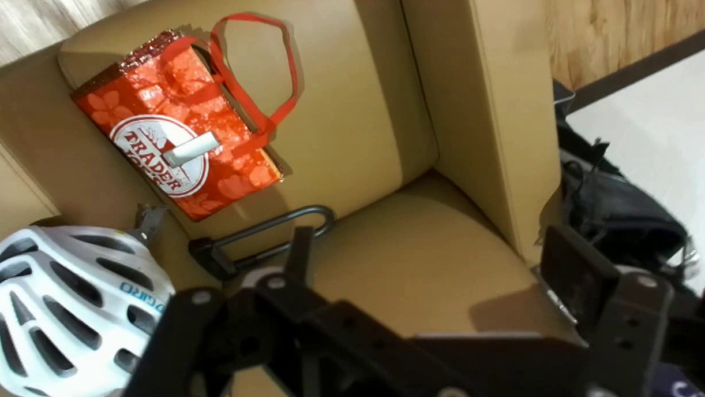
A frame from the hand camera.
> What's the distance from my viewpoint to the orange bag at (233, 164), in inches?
28.9 inches
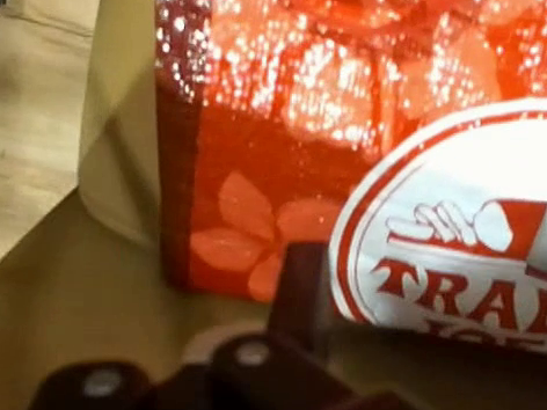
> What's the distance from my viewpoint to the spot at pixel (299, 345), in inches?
5.0 inches
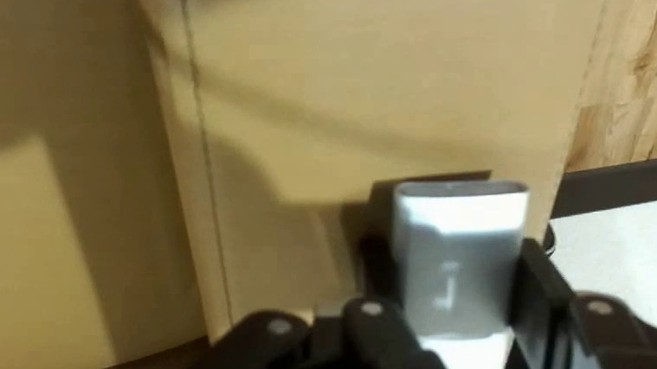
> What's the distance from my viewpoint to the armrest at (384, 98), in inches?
5.8 inches
